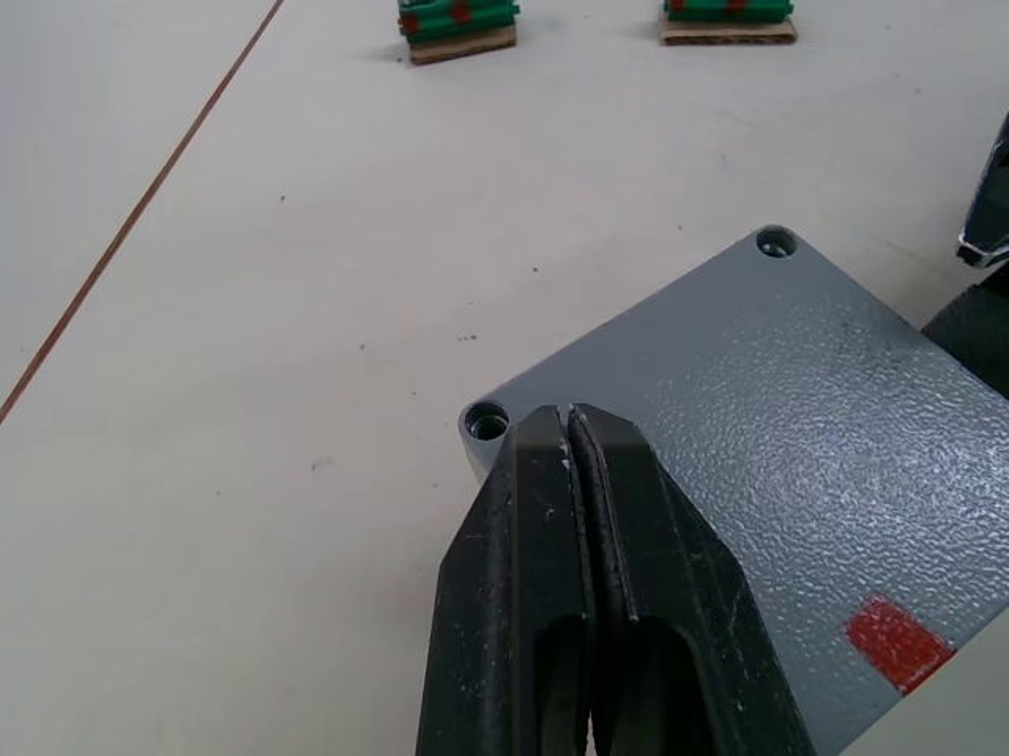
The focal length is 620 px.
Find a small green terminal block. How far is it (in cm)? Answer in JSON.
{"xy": [426, 27], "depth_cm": 23.7}
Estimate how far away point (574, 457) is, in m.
0.086
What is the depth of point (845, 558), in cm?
8.9
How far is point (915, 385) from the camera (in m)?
0.103
